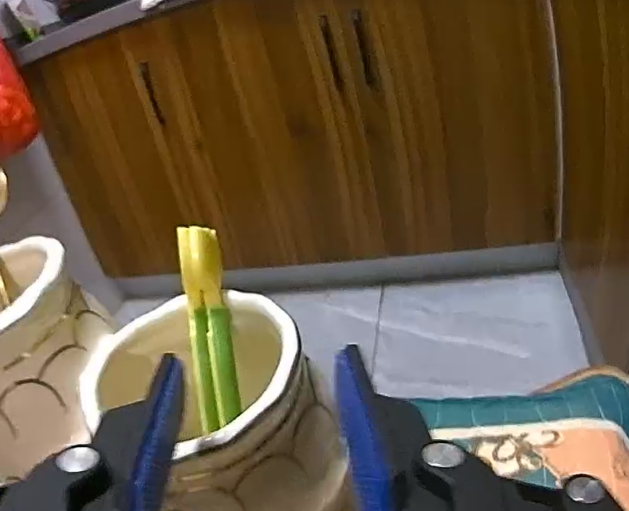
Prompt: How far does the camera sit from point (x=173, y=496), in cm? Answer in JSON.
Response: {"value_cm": 14.1}

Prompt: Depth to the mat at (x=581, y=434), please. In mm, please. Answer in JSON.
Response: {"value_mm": 219}

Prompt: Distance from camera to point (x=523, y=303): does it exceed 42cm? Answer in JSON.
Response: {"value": true}

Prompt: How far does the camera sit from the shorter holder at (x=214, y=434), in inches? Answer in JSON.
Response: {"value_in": 5.2}

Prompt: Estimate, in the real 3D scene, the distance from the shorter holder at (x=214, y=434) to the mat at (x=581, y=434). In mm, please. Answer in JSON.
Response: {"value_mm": 195}

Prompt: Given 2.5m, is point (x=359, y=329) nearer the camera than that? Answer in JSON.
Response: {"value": true}

